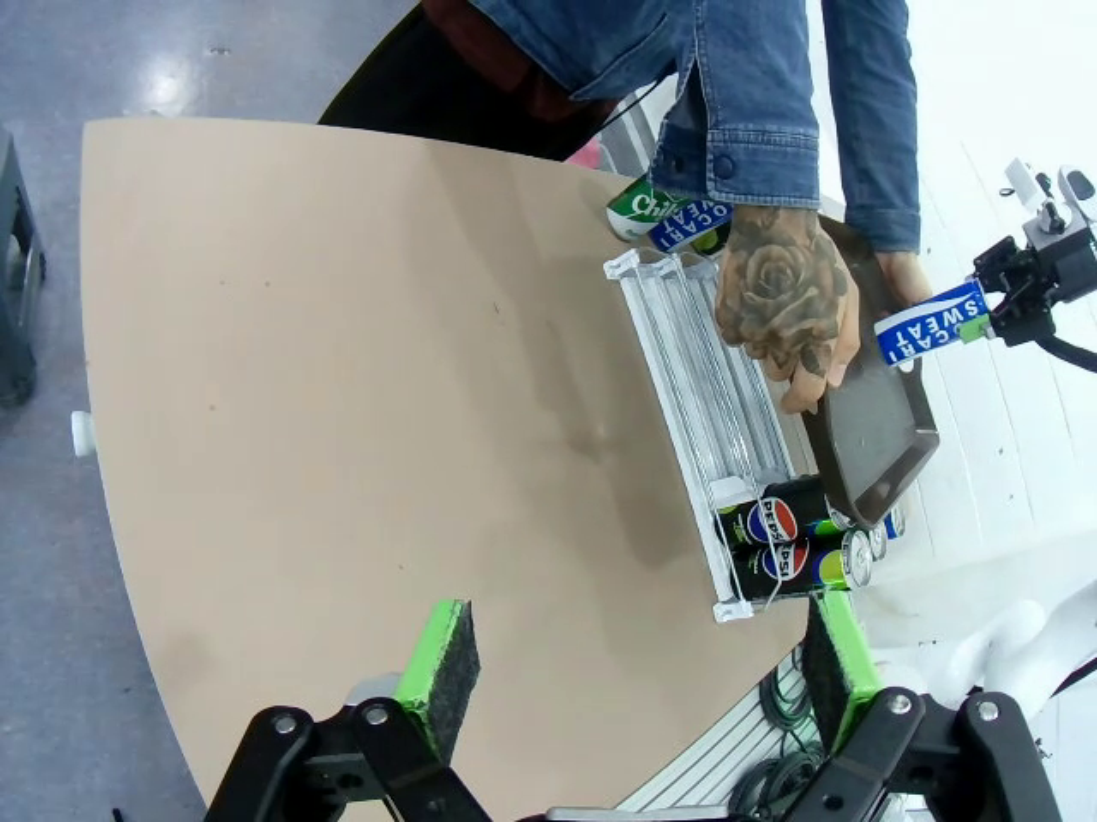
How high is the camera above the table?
Around 0.374 m.
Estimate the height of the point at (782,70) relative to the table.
Around 0.275 m.
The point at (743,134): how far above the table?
Around 0.232 m.
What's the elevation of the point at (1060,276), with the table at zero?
Around 0.395 m.
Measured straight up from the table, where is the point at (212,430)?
Around 0.000 m.
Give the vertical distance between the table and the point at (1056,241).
Around 0.403 m.
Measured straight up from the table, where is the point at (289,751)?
Around 0.272 m.
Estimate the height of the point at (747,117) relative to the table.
Around 0.241 m.
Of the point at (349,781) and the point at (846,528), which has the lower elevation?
The point at (846,528).
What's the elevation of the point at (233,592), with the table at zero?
Around 0.000 m.
